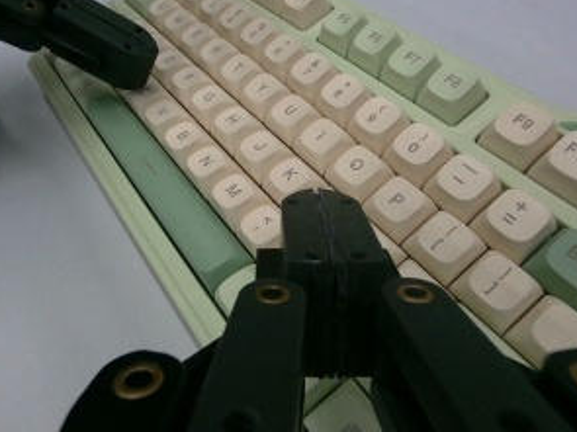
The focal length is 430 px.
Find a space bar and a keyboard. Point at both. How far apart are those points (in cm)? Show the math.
Space bar: at (214, 255), depth ≈ 14.2 cm
Keyboard: at (523, 196), depth ≈ 12.4 cm
Offset in the image plane ≈ 9.5 cm
Depth offset = 14.2 - 12.4 = 1.8 cm
Straight-line distance = sqrt(offset in the image plane^2 + depth offset^2) = sqrt(9.5^2 + 1.8^2) = 9.7 cm
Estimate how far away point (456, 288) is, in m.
0.121
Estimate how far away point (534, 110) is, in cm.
13.5
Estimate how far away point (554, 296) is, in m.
0.114
